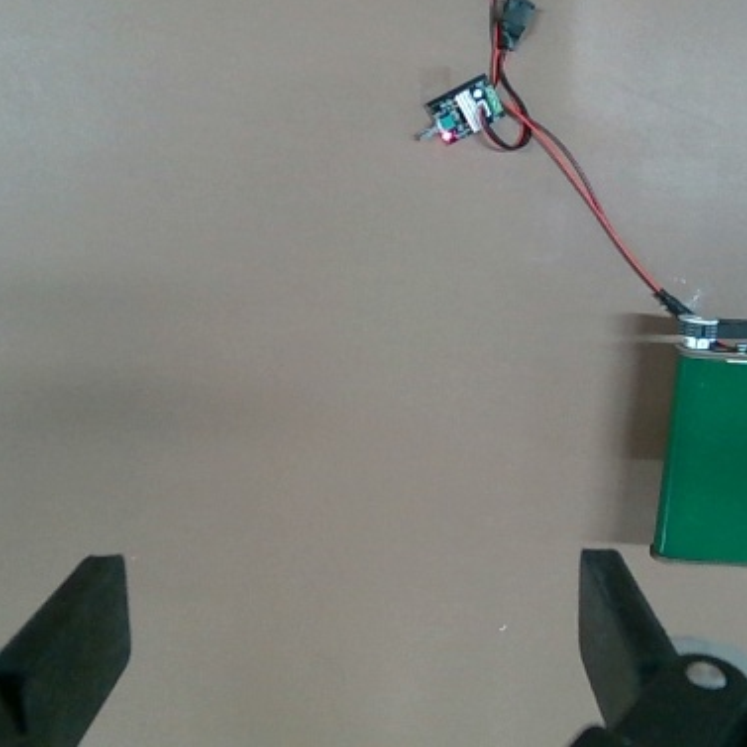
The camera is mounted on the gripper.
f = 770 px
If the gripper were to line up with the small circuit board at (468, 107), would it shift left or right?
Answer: The small circuit board at (468, 107)? right.
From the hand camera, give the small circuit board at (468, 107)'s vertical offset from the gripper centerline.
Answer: About 153 millimetres up.
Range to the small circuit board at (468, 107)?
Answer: Depth: 563 millimetres.
